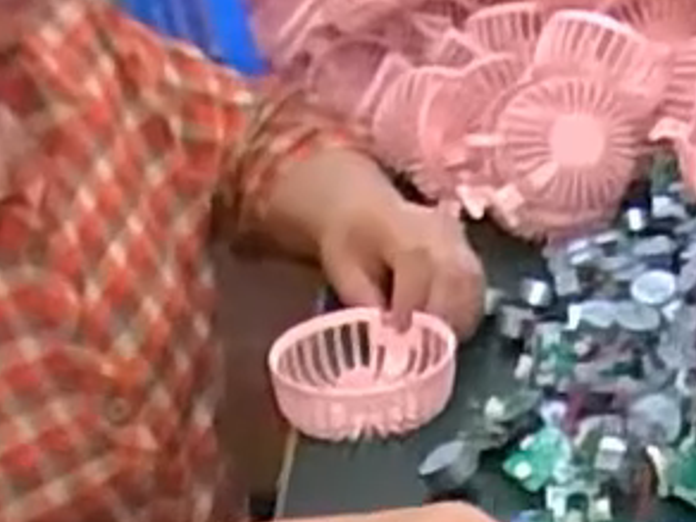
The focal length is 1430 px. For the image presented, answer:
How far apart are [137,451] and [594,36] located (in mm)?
366

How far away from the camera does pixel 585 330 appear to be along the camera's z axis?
2.356 ft

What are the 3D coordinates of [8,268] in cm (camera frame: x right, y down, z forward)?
(-17.3, 0.3, 77.6)

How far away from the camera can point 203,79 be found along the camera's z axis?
955 mm

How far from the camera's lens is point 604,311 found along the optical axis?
716mm

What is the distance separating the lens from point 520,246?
89.1cm

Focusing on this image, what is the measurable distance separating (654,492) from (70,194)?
387 mm

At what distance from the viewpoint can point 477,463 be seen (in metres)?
0.645

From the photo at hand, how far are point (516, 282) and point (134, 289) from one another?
0.223m

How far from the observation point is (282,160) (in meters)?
0.942

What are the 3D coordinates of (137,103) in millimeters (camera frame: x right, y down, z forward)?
(-130, -99, 920)

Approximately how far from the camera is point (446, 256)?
74.5 centimetres

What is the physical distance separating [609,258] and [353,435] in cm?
19.4

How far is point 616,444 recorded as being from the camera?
0.614 metres

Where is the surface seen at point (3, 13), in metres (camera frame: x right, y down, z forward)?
(-0.159, -0.117, 0.696)

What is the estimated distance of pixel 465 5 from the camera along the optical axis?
111.7 cm

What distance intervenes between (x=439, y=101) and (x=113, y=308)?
0.285 metres
